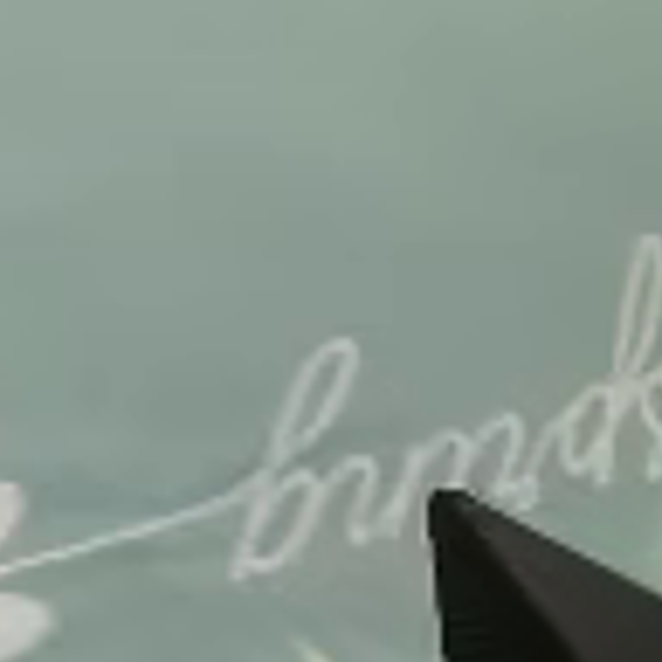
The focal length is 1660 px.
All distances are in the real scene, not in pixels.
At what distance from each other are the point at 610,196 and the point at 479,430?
0.05 metres

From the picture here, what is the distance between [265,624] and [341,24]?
0.10 meters

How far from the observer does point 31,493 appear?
0.27 metres

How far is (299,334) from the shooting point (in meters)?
0.28

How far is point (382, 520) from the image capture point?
29.7 centimetres

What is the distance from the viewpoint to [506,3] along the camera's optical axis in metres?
0.29

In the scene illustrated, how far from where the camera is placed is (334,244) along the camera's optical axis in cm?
28.1

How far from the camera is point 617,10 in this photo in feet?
0.98

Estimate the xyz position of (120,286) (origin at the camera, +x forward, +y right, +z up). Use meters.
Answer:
(0.265, -0.034, 0.007)

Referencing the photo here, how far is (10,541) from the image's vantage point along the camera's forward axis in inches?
10.43

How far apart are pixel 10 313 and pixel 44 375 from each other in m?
0.01

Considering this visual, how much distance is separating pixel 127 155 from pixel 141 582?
0.07 m

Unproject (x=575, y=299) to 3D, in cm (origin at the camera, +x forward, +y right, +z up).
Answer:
(30.6, 4.4, 0.6)

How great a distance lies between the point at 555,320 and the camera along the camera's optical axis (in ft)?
1.00

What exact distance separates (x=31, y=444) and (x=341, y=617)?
6.8cm

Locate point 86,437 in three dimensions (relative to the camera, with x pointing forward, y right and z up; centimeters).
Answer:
(26.7, -4.0, -1.7)

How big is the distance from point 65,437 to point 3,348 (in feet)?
0.06

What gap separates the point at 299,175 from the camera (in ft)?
0.91
